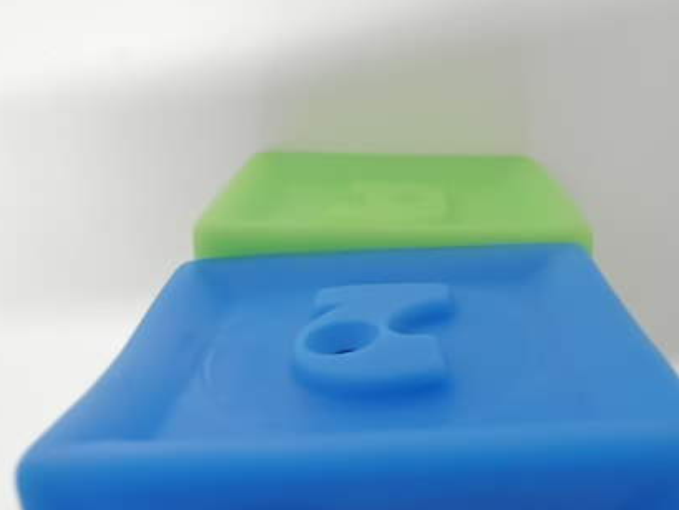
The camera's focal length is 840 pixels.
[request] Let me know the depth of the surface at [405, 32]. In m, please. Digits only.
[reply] 0.155
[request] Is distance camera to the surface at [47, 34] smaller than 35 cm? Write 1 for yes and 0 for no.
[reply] 1
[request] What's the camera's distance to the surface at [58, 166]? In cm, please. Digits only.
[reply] 16.7
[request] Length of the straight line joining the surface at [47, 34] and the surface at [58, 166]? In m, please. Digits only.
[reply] 0.025
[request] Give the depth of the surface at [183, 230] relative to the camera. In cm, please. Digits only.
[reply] 16.8
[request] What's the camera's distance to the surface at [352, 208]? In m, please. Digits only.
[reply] 0.128
